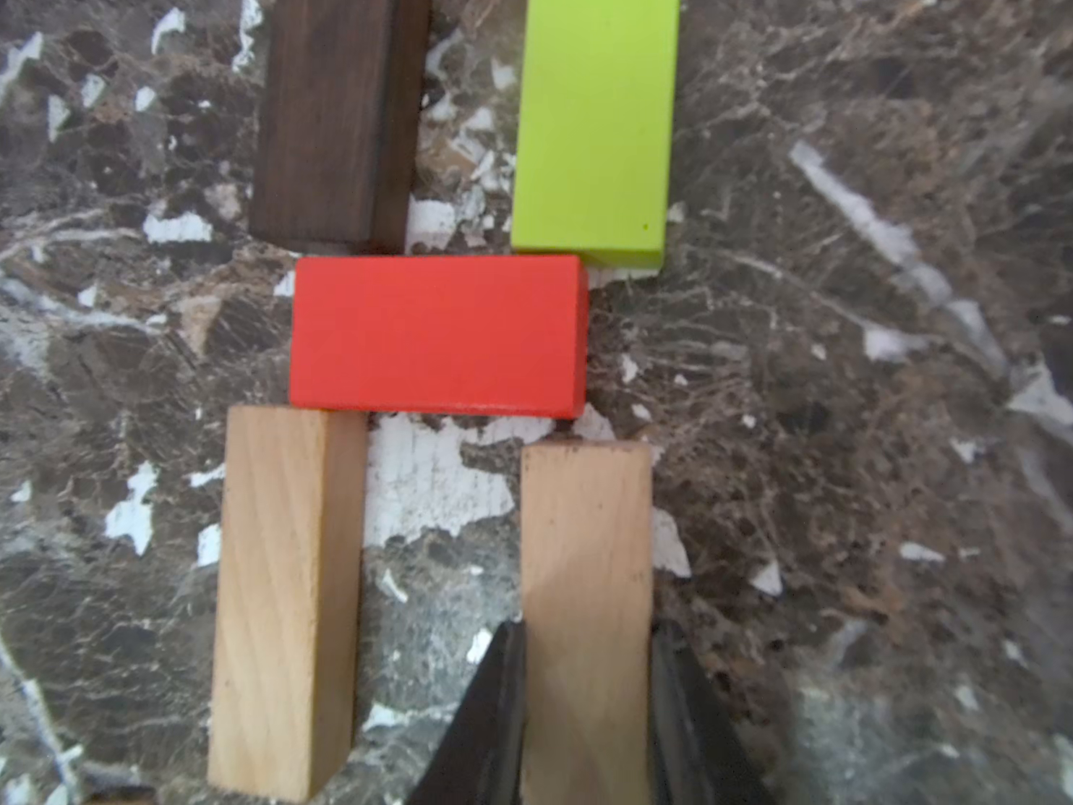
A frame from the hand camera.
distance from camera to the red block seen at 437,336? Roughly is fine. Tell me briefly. Around 10 cm.
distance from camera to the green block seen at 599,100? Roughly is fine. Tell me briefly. Around 9 cm.
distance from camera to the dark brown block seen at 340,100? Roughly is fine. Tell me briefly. Around 10 cm.
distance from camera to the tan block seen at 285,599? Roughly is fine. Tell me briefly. Around 10 cm.
